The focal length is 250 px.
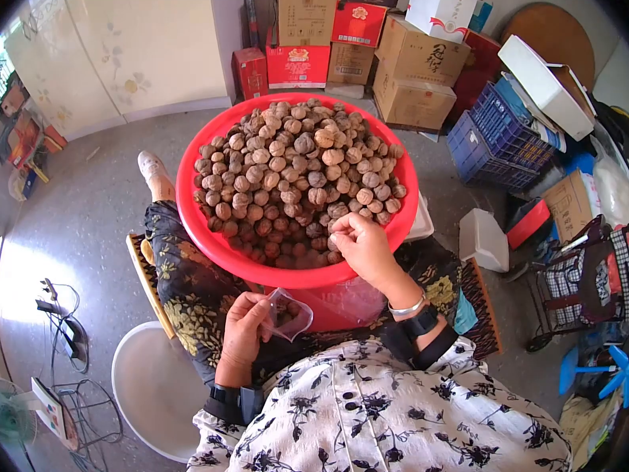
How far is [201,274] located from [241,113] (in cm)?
41.8

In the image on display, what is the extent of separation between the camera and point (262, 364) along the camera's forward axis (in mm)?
406

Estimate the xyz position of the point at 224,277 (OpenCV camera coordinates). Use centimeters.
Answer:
(-19.6, 9.0, 50.3)

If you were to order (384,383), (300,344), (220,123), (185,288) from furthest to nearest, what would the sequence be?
(220,123), (300,344), (185,288), (384,383)

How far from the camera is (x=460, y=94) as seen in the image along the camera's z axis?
98.5 cm

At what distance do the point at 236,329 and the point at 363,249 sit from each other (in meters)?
0.236

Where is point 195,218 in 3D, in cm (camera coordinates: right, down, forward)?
(-22.7, -3.5, 42.9)

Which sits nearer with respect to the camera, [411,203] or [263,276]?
[263,276]

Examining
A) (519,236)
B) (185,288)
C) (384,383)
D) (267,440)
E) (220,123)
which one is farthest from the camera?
(519,236)

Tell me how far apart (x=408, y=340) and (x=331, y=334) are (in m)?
0.234

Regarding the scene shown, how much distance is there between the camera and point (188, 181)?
464mm

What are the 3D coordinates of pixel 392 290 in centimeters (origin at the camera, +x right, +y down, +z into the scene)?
(11.5, 8.0, 34.3)

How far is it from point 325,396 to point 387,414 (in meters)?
0.083

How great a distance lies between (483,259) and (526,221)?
396mm

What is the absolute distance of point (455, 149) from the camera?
117.4cm

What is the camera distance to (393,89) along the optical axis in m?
1.017

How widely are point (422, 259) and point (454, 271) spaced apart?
92 millimetres

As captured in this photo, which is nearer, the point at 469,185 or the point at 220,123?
the point at 220,123

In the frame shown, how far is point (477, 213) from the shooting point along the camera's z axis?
0.927 meters

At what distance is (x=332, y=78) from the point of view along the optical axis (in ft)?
4.019

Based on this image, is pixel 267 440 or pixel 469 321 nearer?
pixel 267 440

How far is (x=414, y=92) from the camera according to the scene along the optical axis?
974 mm

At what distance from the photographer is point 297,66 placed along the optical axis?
109.0 centimetres
